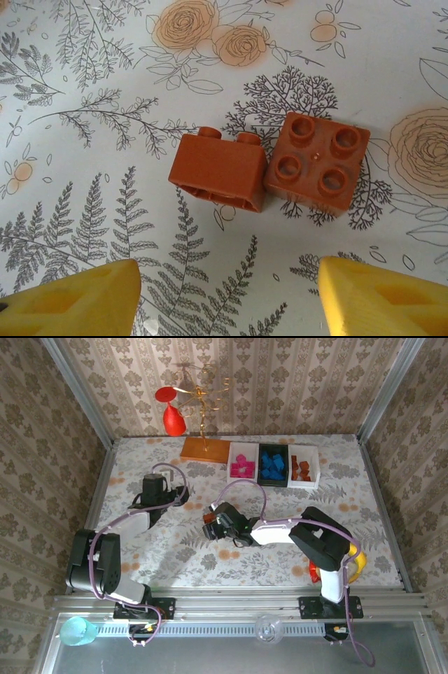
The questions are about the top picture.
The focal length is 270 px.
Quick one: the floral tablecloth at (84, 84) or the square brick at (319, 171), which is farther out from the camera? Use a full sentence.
Between the square brick at (319, 171) and the floral tablecloth at (84, 84), the object deeper in the scene is the floral tablecloth.

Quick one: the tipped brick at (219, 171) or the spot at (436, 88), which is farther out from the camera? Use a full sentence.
Between the spot at (436, 88) and the tipped brick at (219, 171), the object deeper in the scene is the spot at (436, 88).

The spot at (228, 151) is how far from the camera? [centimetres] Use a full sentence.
The depth of the spot at (228, 151) is 9.7 centimetres.

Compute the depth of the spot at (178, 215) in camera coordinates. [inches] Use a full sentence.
In this image, the depth of the spot at (178, 215) is roughly 5.0 inches.

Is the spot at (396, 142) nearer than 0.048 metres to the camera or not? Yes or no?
No

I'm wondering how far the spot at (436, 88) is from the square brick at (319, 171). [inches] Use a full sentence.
The distance from the square brick at (319, 171) to the spot at (436, 88) is 2.8 inches.

